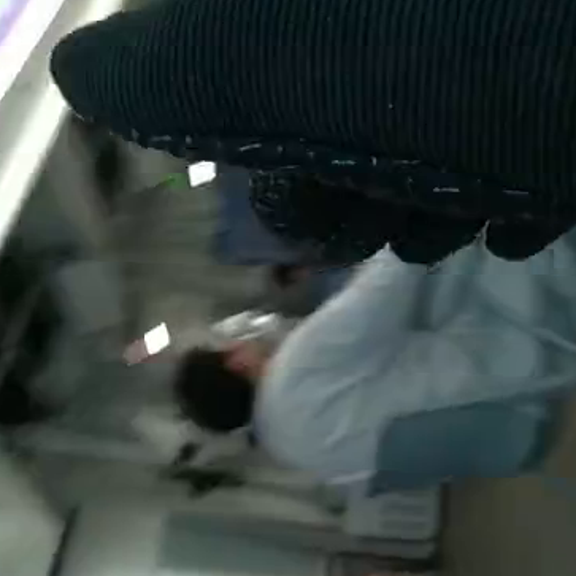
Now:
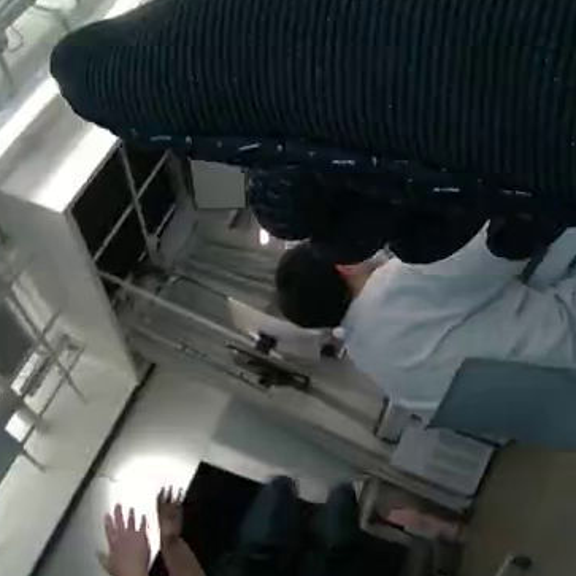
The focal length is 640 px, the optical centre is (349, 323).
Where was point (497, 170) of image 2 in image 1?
on the gripper
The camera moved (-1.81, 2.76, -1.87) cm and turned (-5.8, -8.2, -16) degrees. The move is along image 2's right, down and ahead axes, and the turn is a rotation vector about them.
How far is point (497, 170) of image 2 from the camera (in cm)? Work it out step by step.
In image 1: it moves with the camera, so can't triangulate
Depth by eye ≈ 7.3 cm
